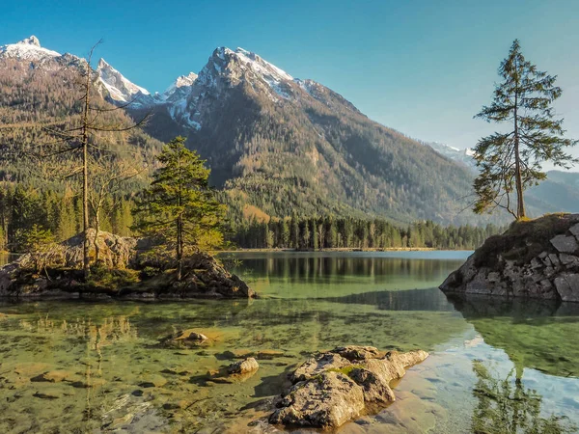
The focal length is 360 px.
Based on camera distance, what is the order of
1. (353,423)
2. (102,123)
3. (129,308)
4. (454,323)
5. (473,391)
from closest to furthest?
(353,423) < (473,391) < (454,323) < (129,308) < (102,123)

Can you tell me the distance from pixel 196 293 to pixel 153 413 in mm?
23463

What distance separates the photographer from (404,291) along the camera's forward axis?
115 ft

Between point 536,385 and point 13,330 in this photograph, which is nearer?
point 536,385

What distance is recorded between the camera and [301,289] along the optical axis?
120 ft

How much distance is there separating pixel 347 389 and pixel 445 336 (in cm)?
1051

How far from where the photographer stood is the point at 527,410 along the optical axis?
8.98 metres

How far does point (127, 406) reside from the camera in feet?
30.1

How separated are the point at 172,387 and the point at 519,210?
3653cm

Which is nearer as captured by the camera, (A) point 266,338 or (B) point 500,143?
(A) point 266,338

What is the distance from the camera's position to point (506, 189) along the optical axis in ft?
117

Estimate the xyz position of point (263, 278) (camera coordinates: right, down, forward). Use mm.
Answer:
(-3482, 8343, 48750)

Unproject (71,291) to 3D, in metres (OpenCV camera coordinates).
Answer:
(-18.62, 6.40, 30.64)

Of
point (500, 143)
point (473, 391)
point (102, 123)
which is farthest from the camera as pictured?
point (500, 143)

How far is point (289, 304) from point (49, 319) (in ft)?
50.8

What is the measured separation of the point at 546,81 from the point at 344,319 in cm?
3137

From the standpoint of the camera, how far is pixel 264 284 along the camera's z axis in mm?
41781

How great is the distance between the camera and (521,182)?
1384 inches

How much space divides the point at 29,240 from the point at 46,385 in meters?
28.0

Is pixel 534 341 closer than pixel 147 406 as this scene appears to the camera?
No

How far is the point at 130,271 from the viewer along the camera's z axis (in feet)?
108

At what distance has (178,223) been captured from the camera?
31703mm

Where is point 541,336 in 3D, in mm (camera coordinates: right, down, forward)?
(12015, 5674, 17047)
